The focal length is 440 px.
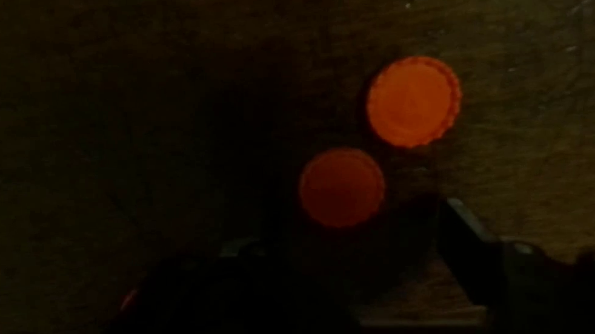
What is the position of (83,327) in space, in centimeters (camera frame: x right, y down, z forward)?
(-9.5, 7.1, 19.4)

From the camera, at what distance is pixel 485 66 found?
15.4cm

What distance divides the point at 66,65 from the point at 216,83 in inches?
1.93

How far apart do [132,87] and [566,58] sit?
14.8 centimetres

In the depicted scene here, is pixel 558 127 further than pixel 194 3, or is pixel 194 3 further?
pixel 558 127

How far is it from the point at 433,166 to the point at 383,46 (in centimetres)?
5.0

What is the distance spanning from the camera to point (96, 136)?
0.512 ft

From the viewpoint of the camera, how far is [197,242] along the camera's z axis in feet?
0.58

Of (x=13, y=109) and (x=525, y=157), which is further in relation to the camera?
(x=525, y=157)

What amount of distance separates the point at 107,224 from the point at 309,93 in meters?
0.09

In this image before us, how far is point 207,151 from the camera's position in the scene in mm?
161

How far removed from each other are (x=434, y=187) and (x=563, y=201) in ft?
0.17

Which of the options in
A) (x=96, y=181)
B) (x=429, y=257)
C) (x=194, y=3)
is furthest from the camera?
(x=429, y=257)

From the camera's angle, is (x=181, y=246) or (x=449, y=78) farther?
(x=181, y=246)

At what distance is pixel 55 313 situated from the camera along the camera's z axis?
0.19 metres

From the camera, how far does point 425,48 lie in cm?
15.0

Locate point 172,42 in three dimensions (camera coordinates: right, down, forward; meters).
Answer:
(-0.041, -0.041, 0.144)

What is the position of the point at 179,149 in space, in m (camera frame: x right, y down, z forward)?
(-0.043, -0.006, 0.160)

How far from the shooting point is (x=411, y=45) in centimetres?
15.0

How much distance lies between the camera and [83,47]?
14.3 centimetres

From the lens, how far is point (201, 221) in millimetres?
174

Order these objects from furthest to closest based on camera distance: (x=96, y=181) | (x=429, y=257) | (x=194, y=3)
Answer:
(x=429, y=257)
(x=96, y=181)
(x=194, y=3)

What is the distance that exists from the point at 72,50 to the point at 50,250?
3.27 inches
